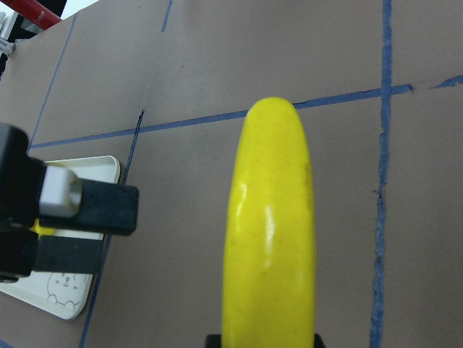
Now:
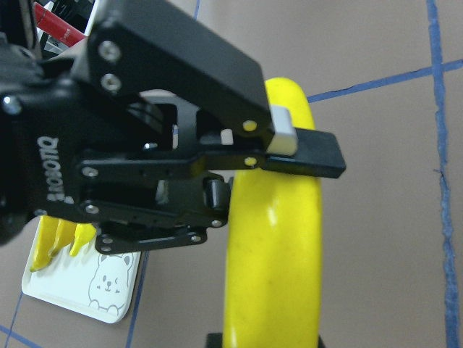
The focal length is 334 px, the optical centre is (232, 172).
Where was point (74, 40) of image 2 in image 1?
[48, 23]
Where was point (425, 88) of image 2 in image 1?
[373, 109]
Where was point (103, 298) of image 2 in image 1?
[61, 293]
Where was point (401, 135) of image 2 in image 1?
[348, 153]
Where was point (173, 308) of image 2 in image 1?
[127, 308]
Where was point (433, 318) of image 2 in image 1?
[360, 333]
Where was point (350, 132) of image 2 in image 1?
hidden
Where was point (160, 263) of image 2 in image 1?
[117, 262]
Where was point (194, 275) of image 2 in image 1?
[149, 276]
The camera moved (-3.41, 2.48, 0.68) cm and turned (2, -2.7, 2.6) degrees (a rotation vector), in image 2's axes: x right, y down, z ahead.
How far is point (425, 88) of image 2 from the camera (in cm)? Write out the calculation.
Match in image 1: (373, 109)
Lens distortion: small
Without the rotation = (373, 109) rotated by (-2, 2.7, -2.6) degrees = (388, 113)
Shift in x = 388 - 425 = -37 px
Pixels from centre = 388 - 232 = 156 px
Depth = (focal length * move right - pixels from centre * move ahead) / shift = (334 * (-3.41) - 156 * 0.68) / (-37) = (-1138.94 - 106.08) / (-37) = -1245.02 / (-37) = 33.6 cm
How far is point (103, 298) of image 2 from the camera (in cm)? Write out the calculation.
Match in image 1: (61, 293)
Lens distortion: small
Without the rotation = (61, 293) rotated by (-2, 2.7, -2.6) degrees = (84, 311)
Shift in x = 84 - 103 = -19 px
Pixels from centre = 84 - 232 = -148 px
Depth = (focal length * move right - pixels from centre * move ahead) / shift = (334 * (-3.41) - (-148) * 0.68) / (-19) = (-1138.94 - (-100.64)) / (-19) = -1038.3 / (-19) = 54.6 cm
